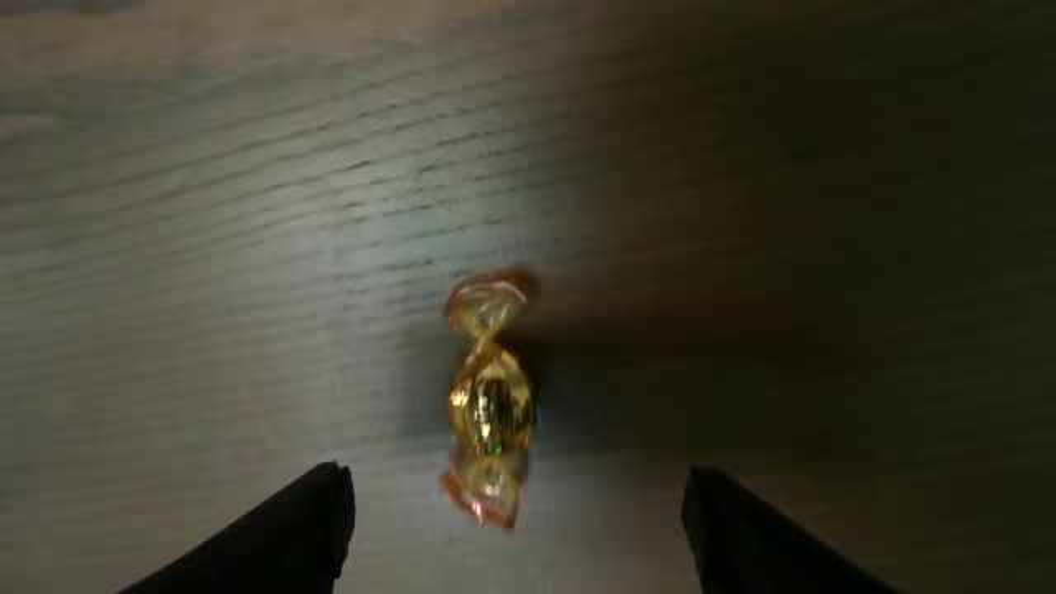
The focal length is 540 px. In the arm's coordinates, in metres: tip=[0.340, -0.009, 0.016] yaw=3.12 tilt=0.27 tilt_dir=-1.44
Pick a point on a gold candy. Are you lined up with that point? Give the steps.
Gold candy: at (489, 401)
Spot straight below the gripper: (532, 412)
Gap right in the image ≈ -0.010 m
Gap up in the image ≈ 0.004 m
Image right, in the arm's axes = (cos(yaw), sin(yaw)) = (cos(3.12), sin(3.12)) = (-1.000, 0.022)
Image up, in the arm's axes = (-sin(yaw), cos(yaw)) = (-0.022, -1.000)
Move = gap right × image right + gap up × image up = -0.010 × (-1.000, 0.022) + 0.004 × (-0.022, -1.000) = (0.010, -0.004) m
New position = tip + move = (0.340, -0.009) + (0.010, -0.004) = (0.350, -0.013) m
Distance to move = √(0.010² + (-0.004)²) = 0.011 m
Lined up (within 0.02 m)? 0.011 < 0.02, so yes
